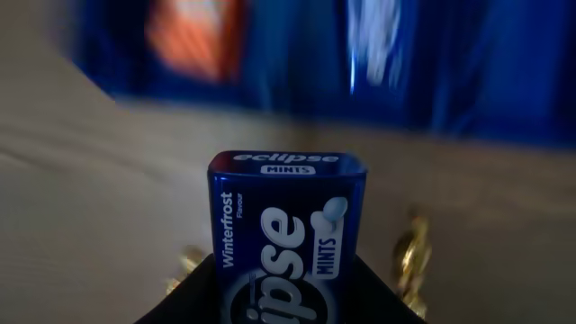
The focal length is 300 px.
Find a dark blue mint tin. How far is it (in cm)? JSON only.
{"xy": [288, 235], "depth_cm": 7.1}
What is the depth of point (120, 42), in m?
0.16
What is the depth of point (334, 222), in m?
0.07
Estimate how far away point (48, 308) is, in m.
0.23
